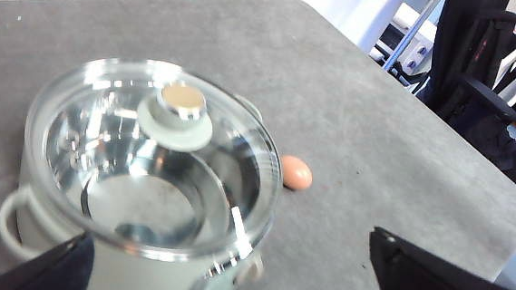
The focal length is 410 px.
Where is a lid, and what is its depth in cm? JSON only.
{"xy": [199, 186], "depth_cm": 49.8}
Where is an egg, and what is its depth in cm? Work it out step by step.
Pixel: (296, 175)
Edge pixels: (296, 158), (296, 188)
Apparent size = 188 − 158 = 30 px
Real size ≈ 4.6 cm
Depth = focal length × real size / apparent size = 410 × 4.6 / 30 = 62.9 cm
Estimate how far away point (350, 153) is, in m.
0.726
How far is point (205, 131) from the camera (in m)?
0.367
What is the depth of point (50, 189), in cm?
31.5
